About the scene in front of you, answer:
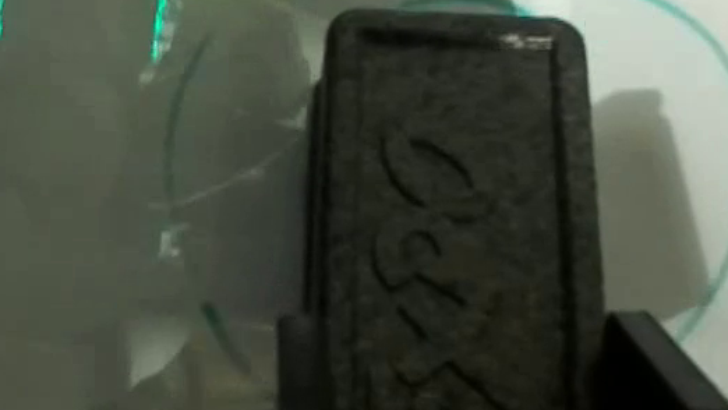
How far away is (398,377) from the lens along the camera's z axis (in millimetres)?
168

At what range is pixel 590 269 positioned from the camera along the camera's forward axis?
7.09 inches

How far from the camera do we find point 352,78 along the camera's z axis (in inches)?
7.62

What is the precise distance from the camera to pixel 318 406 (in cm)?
12.9

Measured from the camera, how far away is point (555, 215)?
18.7cm

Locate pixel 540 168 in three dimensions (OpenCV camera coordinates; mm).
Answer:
(32, -7, 191)

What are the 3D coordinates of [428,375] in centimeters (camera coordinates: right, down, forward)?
(1.1, 2.8, 16.9)

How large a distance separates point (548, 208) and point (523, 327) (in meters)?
0.02

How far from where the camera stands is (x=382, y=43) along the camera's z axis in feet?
0.65

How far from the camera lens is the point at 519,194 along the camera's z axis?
188 millimetres

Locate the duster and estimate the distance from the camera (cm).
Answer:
(463, 193), 18.7 cm

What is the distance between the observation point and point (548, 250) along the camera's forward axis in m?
0.18
